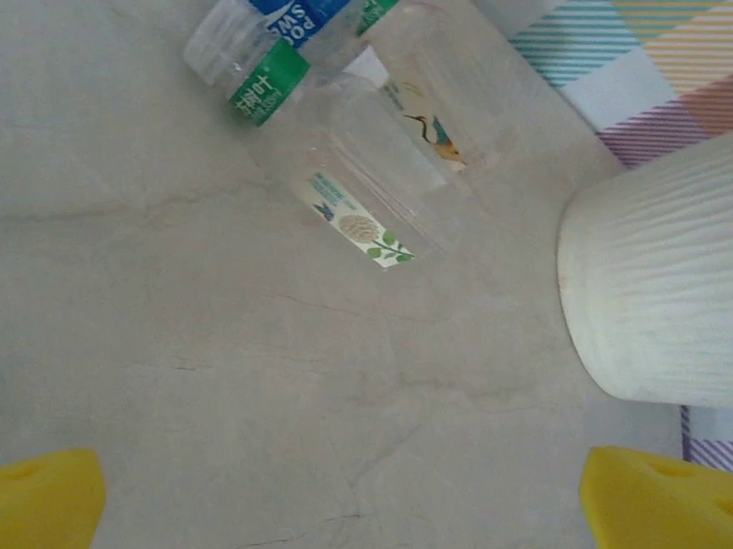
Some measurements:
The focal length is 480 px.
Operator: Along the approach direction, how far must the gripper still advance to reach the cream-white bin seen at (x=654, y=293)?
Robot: 25.9cm
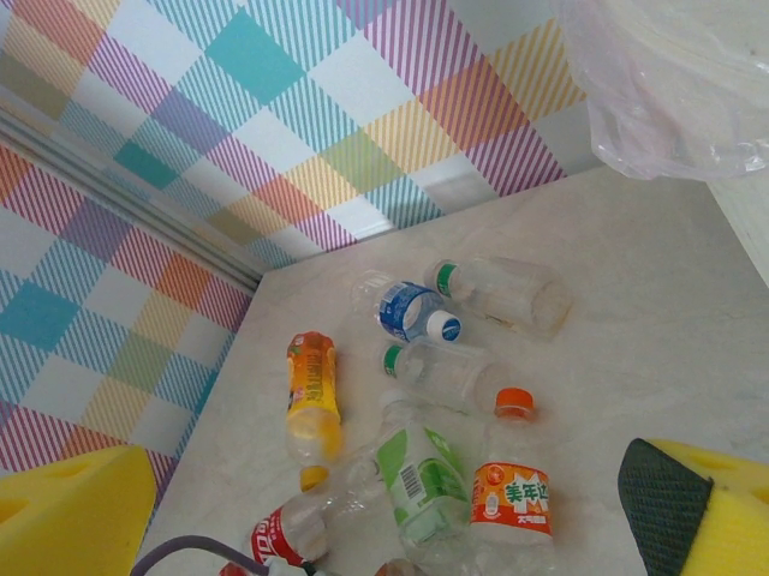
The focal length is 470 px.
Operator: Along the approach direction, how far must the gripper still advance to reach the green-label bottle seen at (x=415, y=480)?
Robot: 20.5cm
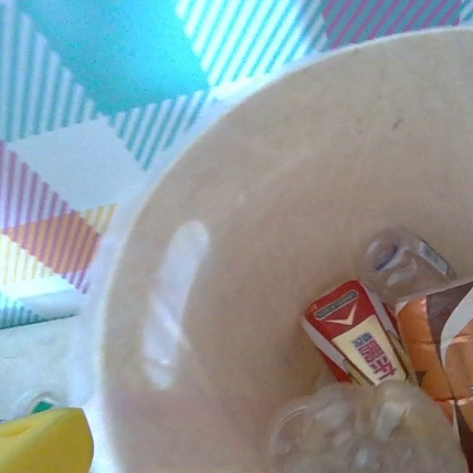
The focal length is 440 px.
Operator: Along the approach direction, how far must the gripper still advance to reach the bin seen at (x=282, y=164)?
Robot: 18.6cm
